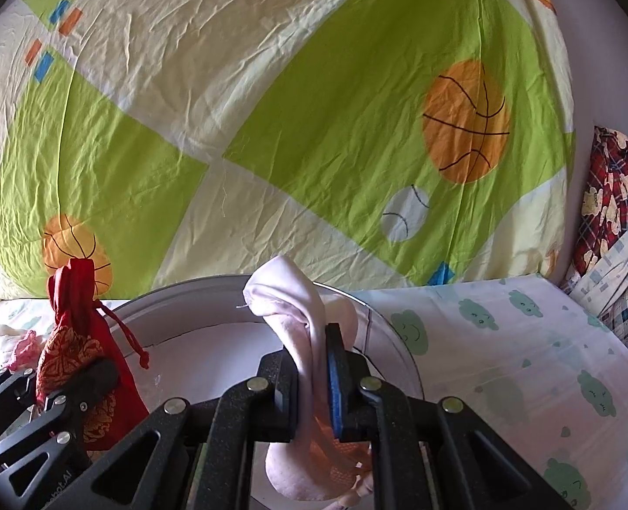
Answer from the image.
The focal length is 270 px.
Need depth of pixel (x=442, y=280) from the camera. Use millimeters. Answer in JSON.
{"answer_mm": 346}

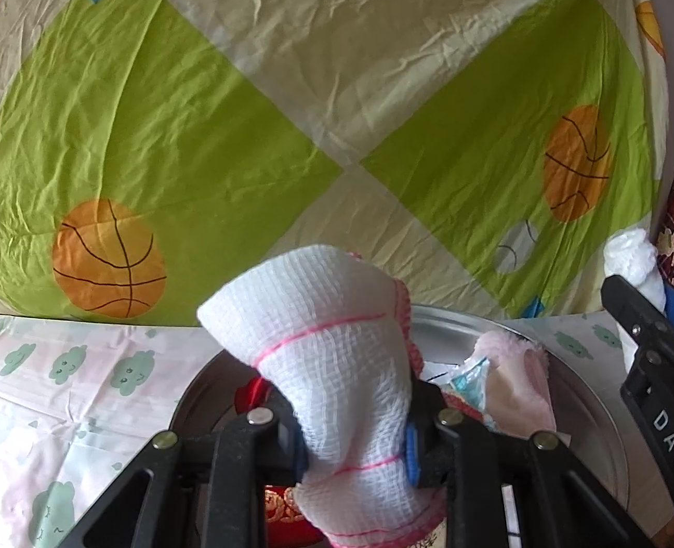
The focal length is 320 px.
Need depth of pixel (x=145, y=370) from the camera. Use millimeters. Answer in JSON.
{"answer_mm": 259}

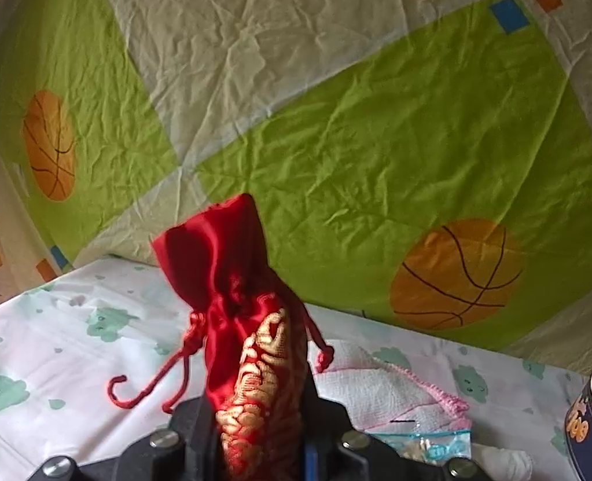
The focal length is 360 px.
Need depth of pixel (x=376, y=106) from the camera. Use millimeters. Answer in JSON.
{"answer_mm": 318}

